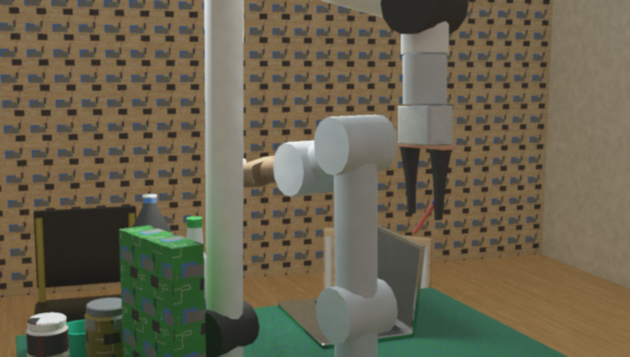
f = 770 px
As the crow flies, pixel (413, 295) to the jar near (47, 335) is 0.77 metres.
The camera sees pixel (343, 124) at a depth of 1.32 metres.
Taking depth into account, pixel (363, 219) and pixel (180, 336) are 0.37 metres apart.
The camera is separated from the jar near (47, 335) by 1.34 metres.
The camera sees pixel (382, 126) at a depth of 1.37 metres.
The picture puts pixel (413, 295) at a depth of 1.71 metres.
